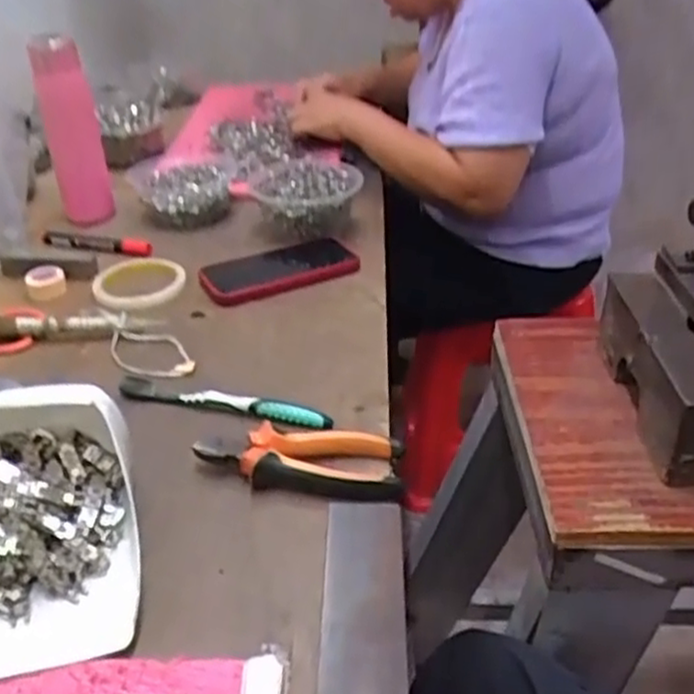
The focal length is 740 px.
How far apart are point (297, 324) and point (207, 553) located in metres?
0.282

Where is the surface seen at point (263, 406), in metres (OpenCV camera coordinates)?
(-0.067, 0.048, 0.595)

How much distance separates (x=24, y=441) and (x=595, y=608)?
442 millimetres

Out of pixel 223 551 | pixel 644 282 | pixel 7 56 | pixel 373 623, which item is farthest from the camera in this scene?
pixel 7 56

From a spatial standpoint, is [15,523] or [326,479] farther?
[326,479]

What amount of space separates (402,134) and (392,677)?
78.3 cm

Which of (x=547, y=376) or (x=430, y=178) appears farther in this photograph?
(x=430, y=178)

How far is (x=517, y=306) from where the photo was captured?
4.392 ft

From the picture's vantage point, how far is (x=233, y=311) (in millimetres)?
749

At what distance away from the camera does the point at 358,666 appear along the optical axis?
0.405m

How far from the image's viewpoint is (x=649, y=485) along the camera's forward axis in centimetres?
57.1

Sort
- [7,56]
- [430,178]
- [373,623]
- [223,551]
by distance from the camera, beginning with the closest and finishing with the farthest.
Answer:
[373,623] → [223,551] → [7,56] → [430,178]

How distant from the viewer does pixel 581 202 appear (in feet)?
3.724

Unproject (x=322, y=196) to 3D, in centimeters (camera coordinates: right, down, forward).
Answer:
(-2.8, -17.6, 86.2)

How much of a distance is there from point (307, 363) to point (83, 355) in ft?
0.693

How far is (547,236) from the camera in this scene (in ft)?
3.816

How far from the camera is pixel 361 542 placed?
1.592ft

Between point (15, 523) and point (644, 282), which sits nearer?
point (15, 523)

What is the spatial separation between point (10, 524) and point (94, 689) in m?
0.120

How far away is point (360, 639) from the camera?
1.380 ft

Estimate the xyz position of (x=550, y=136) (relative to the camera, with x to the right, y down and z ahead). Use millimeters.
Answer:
(285, -295, 1032)

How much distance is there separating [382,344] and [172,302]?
0.756 ft

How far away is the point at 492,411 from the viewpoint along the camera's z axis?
816 millimetres
